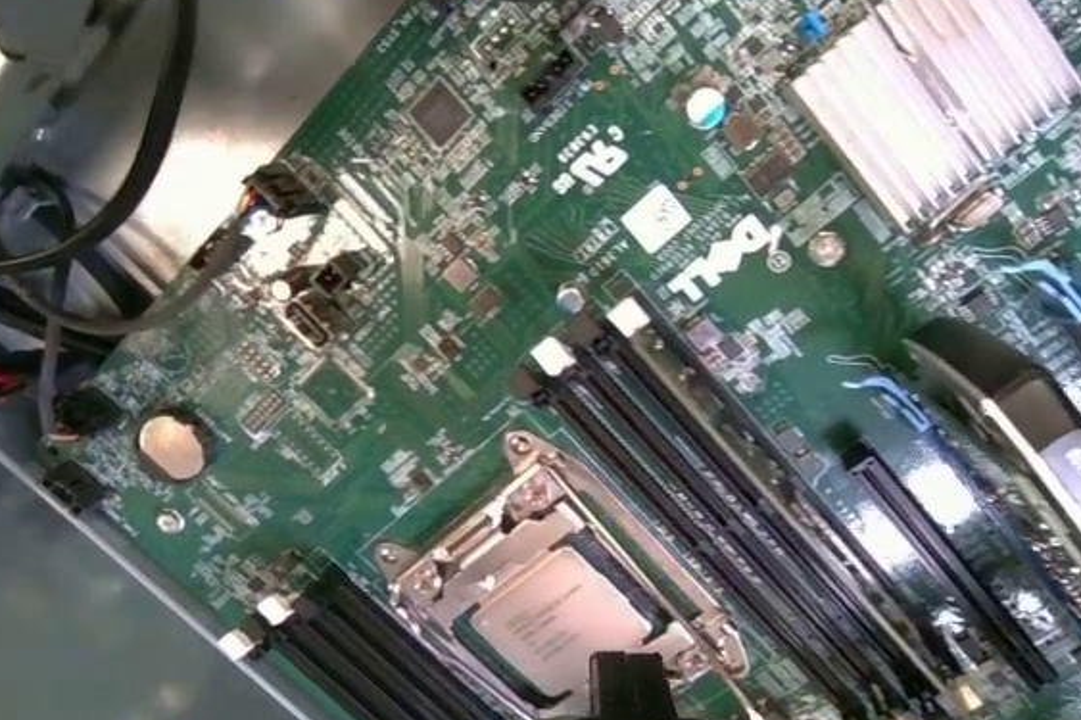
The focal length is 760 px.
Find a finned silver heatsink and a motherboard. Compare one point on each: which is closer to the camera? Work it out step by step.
Finned silver heatsink: at (947, 77), depth ≈ 15.9 cm
Motherboard: at (717, 323), depth ≈ 19.4 cm
Comparison: 15.9 < 19.4
Closer: finned silver heatsink
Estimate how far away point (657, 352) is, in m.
0.177
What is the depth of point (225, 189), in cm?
20.7
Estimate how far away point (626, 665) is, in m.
0.137
